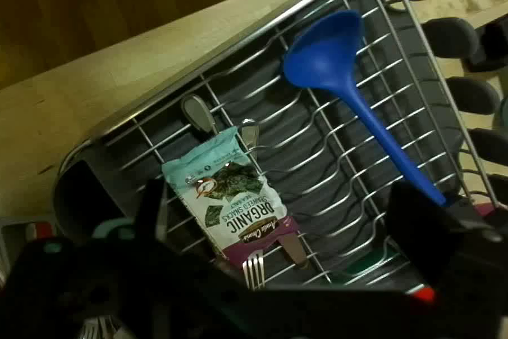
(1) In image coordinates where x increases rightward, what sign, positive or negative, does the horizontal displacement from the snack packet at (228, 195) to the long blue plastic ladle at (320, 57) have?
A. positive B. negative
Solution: A
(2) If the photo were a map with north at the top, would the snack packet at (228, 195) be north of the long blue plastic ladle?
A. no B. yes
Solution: A
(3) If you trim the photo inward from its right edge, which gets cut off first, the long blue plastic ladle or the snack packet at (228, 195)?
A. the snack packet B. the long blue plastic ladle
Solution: B
